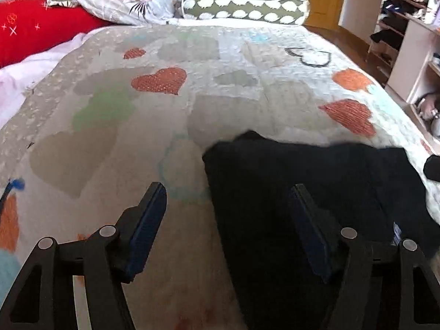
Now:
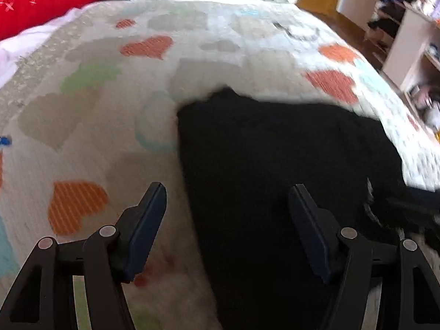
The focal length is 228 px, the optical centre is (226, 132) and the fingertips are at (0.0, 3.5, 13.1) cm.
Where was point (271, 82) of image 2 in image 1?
[290, 118]
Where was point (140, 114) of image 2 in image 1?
[162, 160]
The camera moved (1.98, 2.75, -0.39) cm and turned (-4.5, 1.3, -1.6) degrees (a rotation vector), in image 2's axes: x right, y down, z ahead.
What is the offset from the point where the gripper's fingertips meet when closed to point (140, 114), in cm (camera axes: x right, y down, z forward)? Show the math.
Same point in image 1: (162, 160)
Lens distortion: too large to triangulate
Estimated depth: about 23.0 cm
Right of the camera: about -9.1 cm
Down from the camera: about -1.9 cm
From the fingertips = (right, down, depth) - fingertips = (-9.1, -1.9, 23.0) - (0.0, 3.5, 13.1) = (-9.1, -5.4, 9.9) cm
Is that point where the fingertips would close? no
